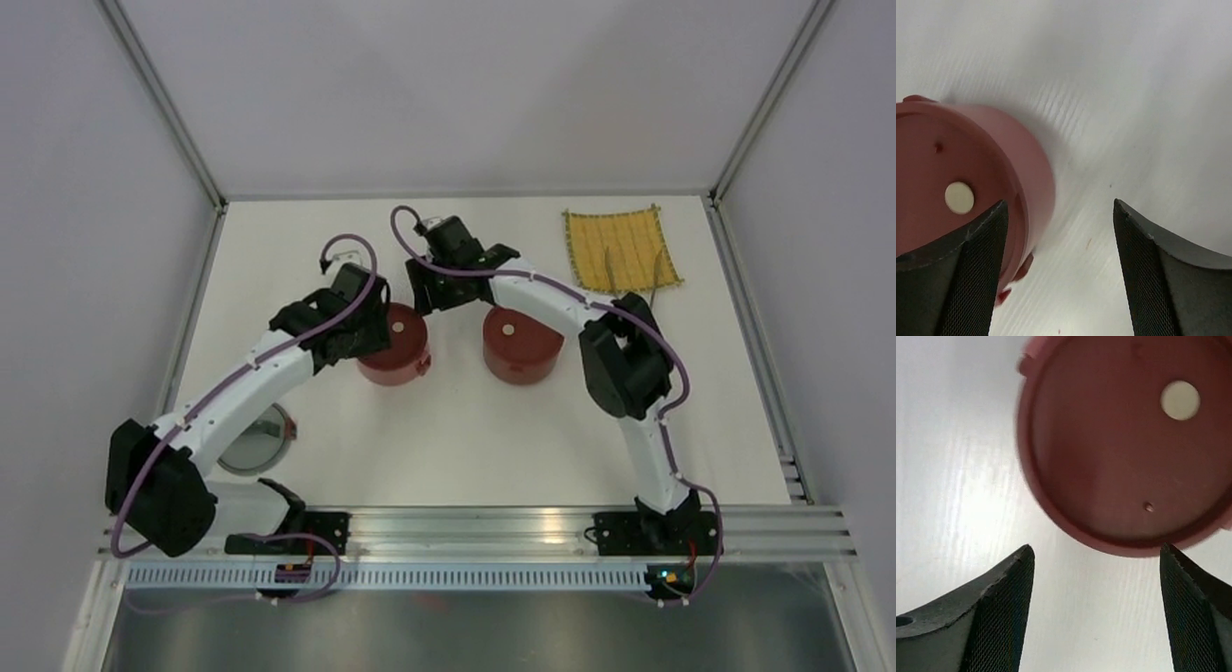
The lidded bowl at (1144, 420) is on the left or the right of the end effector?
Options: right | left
right
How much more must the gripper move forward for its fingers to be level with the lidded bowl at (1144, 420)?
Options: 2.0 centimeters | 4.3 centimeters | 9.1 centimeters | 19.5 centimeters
9.1 centimeters
